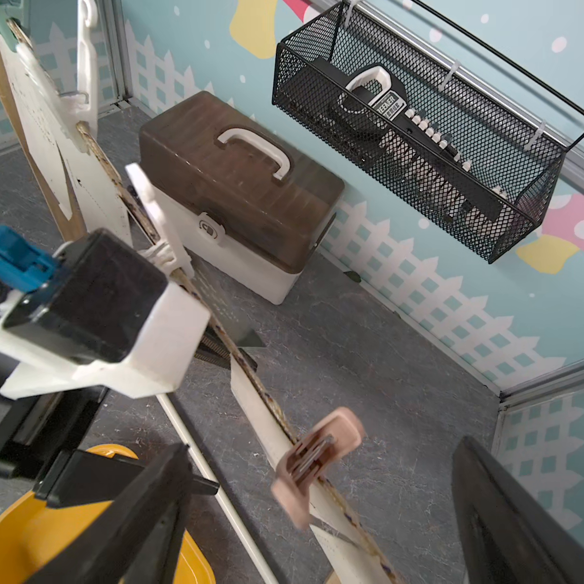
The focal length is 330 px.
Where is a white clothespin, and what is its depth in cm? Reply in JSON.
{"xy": [73, 106], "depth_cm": 18.7}
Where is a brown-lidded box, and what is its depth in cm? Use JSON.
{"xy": [212, 159], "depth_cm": 51.5}
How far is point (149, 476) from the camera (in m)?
0.082
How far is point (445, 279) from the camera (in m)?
0.690
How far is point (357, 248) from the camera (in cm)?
76.7
